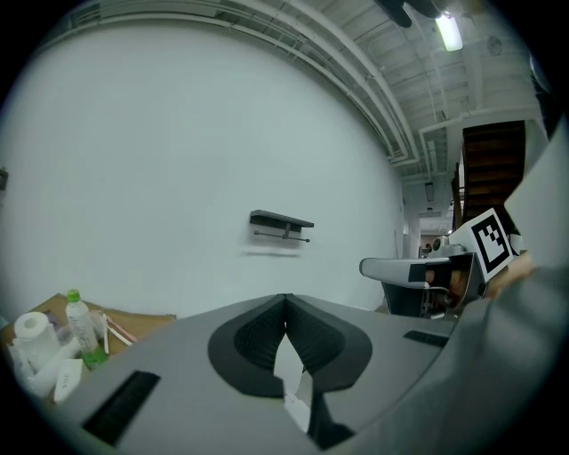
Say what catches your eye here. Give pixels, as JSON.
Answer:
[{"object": "rail", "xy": [281, 223]}, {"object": "strip light", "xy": [447, 31]}]

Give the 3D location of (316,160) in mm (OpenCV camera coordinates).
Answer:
(218, -425, 783)

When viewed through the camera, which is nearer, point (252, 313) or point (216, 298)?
point (252, 313)

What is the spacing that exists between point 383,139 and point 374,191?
3.847 feet

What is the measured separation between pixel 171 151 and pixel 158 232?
11.99 inches

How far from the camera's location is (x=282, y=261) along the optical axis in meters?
0.629

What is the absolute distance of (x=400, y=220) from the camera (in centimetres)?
199.5

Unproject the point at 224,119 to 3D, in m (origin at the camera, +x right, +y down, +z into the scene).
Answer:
(-0.261, -0.490, 0.484)

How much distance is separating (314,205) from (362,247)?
67.4 centimetres

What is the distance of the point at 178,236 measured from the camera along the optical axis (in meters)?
0.404

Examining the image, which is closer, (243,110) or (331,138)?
(243,110)

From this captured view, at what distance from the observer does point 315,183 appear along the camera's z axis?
30.00 inches

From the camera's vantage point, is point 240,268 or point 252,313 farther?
point 240,268

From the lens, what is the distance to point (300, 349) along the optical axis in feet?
0.263

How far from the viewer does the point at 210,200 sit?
466mm

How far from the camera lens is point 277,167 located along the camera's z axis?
62.7 cm

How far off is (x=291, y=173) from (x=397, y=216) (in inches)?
89.45

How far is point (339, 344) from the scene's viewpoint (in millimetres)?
48
